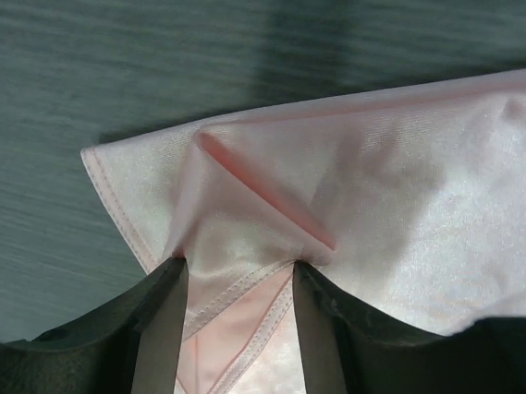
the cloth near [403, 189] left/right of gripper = right
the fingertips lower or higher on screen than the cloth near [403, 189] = lower
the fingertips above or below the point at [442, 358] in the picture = above
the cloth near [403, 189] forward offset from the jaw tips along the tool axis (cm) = 0.5
